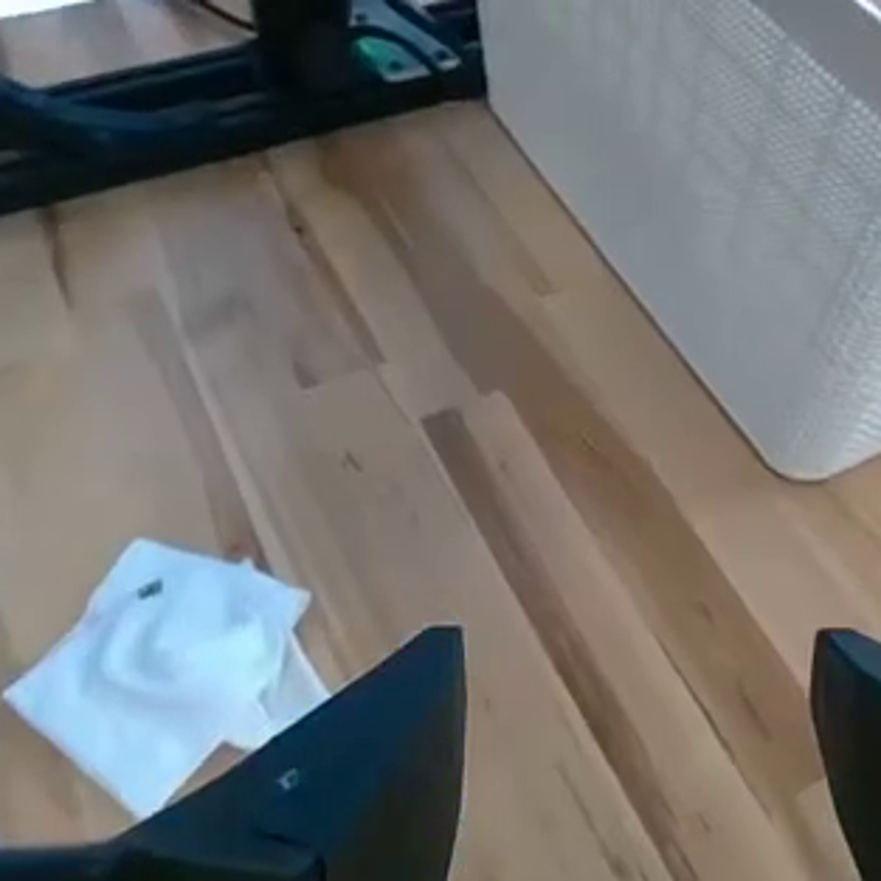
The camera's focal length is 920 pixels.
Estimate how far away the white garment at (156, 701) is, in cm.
33.4
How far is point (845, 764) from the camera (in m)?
0.097
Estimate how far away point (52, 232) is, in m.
0.484
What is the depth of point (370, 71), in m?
0.539
